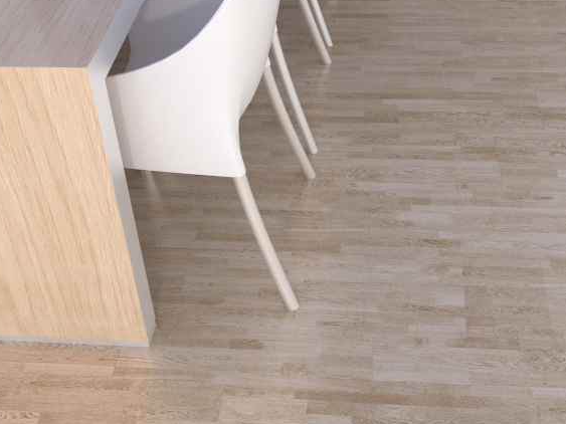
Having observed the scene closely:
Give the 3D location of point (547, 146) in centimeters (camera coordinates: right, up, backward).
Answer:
(73, 18, -245)

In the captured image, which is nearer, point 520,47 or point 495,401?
point 495,401

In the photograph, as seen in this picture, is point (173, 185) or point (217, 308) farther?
point (173, 185)

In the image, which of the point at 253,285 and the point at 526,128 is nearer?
the point at 253,285

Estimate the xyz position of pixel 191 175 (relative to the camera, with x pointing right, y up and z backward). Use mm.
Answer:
(-251, 101, -2444)

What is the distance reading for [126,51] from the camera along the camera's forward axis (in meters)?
2.98

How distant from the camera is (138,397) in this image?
74.0 inches

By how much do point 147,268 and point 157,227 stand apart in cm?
15

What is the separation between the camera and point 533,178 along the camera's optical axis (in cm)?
235

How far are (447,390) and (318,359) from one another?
0.92ft

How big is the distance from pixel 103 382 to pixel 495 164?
118 centimetres

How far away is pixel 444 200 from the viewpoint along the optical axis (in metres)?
2.30

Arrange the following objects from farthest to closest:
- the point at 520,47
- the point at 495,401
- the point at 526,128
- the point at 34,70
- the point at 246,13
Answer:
the point at 520,47, the point at 526,128, the point at 495,401, the point at 246,13, the point at 34,70

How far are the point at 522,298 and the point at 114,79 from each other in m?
1.03

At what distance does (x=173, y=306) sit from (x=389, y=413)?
57 cm

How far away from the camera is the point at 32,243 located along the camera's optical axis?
181 cm

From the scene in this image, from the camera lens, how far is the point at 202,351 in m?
1.97

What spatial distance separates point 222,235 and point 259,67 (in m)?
0.57

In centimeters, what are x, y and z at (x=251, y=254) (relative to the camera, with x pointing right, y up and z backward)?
(-8, -10, -219)

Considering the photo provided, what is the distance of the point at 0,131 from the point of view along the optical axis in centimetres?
163

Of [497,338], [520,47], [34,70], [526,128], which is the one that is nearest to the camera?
[34,70]

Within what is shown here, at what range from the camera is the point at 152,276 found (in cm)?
215

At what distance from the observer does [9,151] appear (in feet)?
5.43
